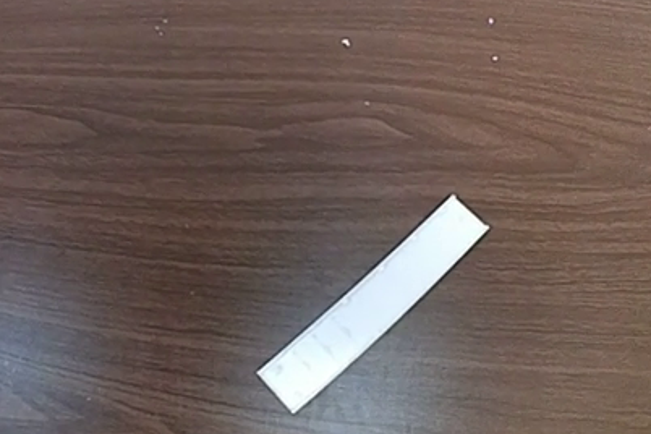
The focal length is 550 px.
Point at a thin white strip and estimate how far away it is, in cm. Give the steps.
Position in the image: (392, 287)
Edge pixels: (356, 283), (392, 323)
Apparent size = √((392 - 356)² + (323 - 283)²) = 54 px
True size ≈ 2.9 cm
Depth = focal length · true size / apparent size = 550 · 2.9 / 54 = 29.5 cm
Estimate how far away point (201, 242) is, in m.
0.315
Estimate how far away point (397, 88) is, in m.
0.348
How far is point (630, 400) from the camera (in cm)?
24.1
